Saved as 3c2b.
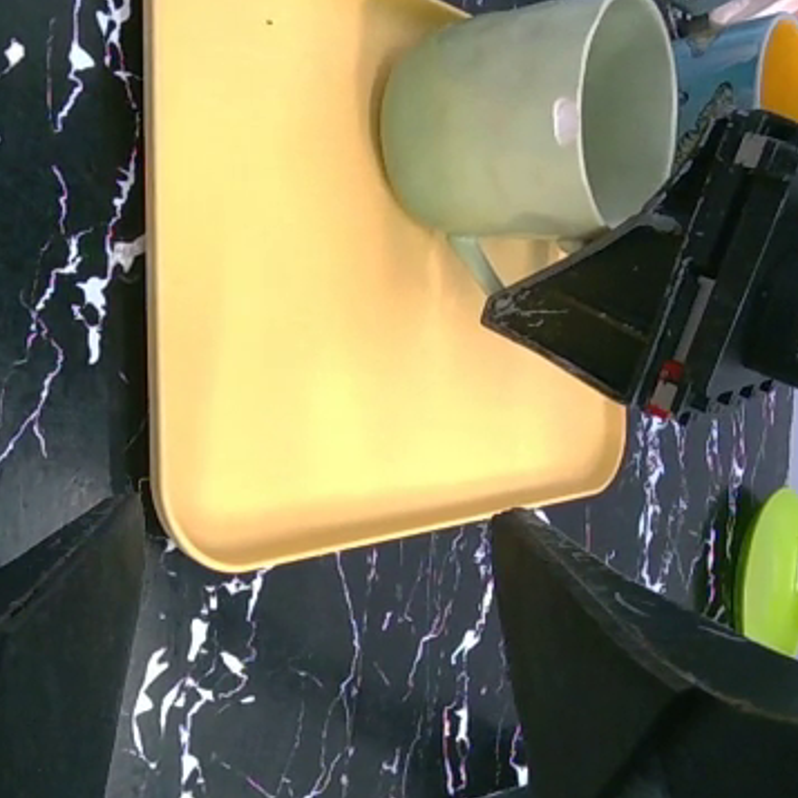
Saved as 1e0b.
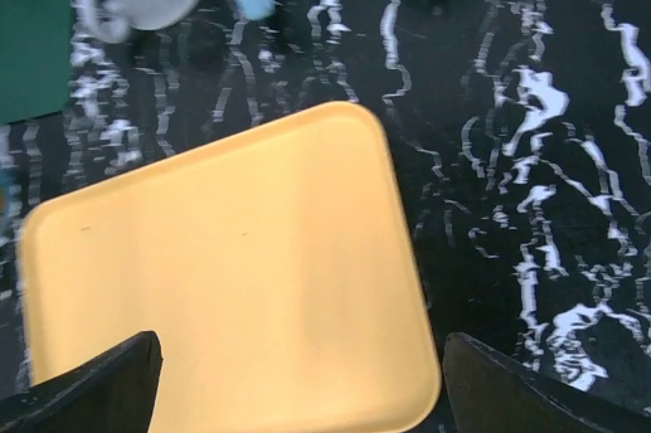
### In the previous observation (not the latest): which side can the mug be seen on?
right

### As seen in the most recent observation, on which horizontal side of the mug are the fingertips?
right

